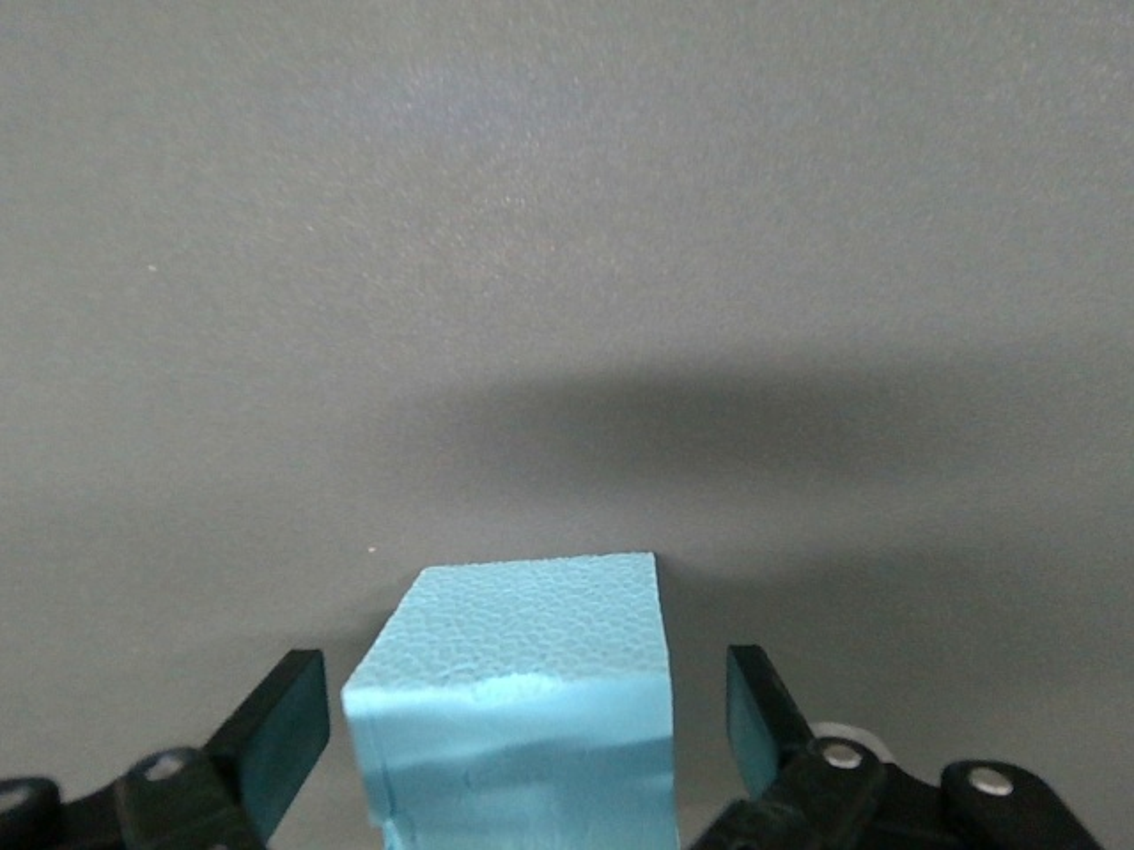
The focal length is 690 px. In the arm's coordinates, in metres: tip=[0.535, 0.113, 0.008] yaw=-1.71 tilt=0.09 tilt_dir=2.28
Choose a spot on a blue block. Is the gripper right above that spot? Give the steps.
Blue block: at (509, 703)
Spot straight below the gripper: (529, 692)
Error right in the picture ≈ 0.004 m
Error up in the picture ≈ 0.025 m
Picture right, in the arm's axes = (cos(yaw), sin(yaw)) = (cos(-1.71), sin(-1.71)) = (-0.139, -0.990)
Picture up, in the arm's axes = (-sin(yaw), cos(yaw)) = (0.990, -0.139)
Move = error right × picture right + error up × picture up = 0.004 × (-0.139, -0.990) + 0.025 × (0.990, -0.139) = (0.024, -0.007) m
New position = tip + move = (0.535, 0.113) + (0.024, -0.007) = (0.559, 0.106) m
Distance to move = √(0.024² + (-0.007)²) = 0.025 m
Lined up (within 0.02 m)? 0.025 ≥ 0.02, so no
